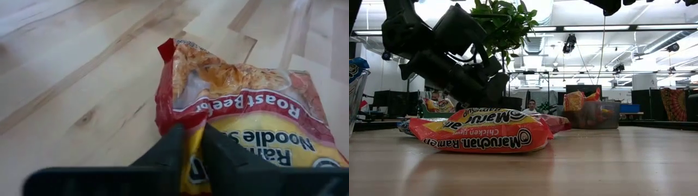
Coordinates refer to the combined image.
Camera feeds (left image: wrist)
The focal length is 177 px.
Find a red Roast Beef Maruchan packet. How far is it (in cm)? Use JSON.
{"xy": [246, 103], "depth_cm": 9.8}
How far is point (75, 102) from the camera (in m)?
0.141
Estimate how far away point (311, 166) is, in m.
0.082
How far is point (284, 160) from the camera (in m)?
0.082
